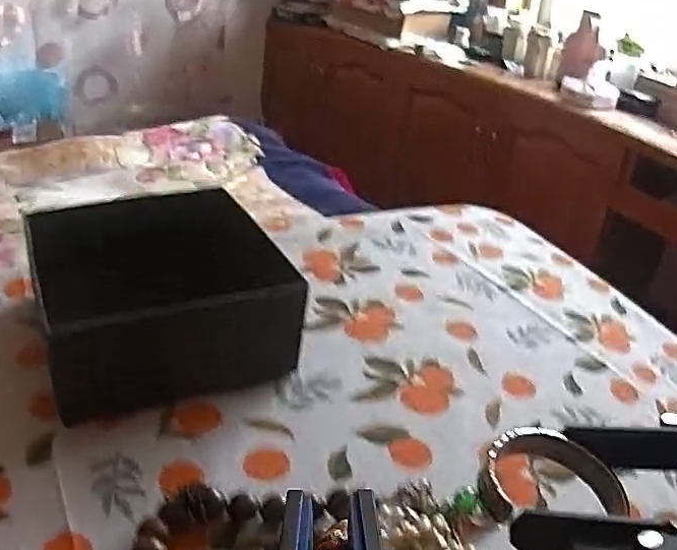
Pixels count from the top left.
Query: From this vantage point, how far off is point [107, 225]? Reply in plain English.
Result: Close to 0.36 metres.
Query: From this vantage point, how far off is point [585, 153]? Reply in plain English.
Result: Close to 1.38 metres.
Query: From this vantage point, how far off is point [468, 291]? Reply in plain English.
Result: Close to 0.44 metres.
